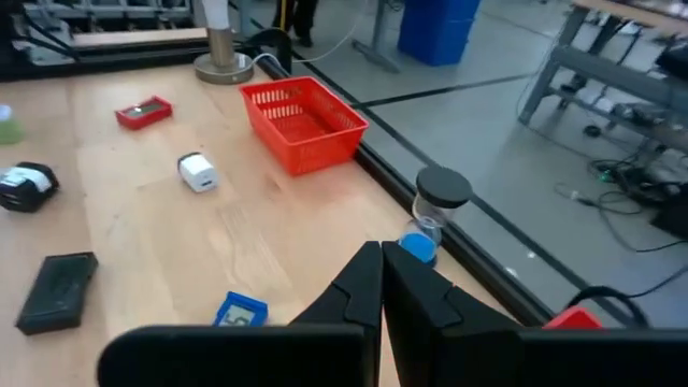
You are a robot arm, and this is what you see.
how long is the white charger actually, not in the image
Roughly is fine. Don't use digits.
Forty-six millimetres.
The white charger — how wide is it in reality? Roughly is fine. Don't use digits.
Thirty-two millimetres.
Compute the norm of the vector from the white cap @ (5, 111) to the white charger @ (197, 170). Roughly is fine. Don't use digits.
Two hundred forty-one millimetres.
